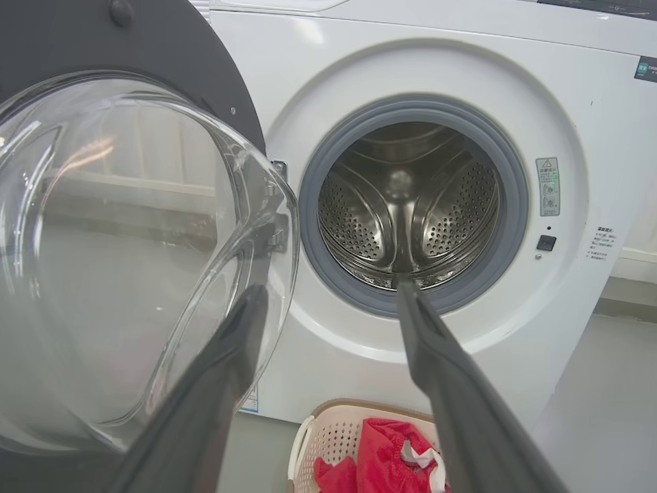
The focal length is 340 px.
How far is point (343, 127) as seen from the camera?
442 millimetres

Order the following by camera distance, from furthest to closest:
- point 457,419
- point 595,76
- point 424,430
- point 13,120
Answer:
point 424,430
point 595,76
point 13,120
point 457,419

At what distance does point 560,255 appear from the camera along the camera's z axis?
0.464 m

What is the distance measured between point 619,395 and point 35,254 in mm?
1190

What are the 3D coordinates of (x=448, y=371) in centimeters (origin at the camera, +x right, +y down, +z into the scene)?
(2.6, 2.8, 7.4)

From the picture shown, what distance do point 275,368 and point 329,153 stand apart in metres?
0.385

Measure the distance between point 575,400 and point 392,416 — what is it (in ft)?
1.882

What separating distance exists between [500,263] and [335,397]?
1.183 ft

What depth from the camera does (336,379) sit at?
58.9 centimetres

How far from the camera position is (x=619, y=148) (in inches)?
15.30

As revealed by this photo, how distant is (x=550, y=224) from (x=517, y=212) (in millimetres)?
50

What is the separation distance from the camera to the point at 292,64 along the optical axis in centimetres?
40.6

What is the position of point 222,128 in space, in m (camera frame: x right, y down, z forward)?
(-0.089, -0.099, 0.281)

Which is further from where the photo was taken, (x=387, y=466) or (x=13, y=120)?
(x=387, y=466)

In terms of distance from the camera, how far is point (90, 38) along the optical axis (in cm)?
18.3

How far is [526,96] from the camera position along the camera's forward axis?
39.3 cm

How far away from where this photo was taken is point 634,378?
913mm

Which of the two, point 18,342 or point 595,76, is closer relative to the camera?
point 18,342

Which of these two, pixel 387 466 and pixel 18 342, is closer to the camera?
pixel 18 342

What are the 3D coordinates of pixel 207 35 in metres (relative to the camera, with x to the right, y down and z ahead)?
(-0.100, -0.174, 0.270)

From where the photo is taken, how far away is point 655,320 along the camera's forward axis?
1.244m

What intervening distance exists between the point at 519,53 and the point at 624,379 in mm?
1002

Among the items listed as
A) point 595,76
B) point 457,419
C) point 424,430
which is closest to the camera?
point 457,419
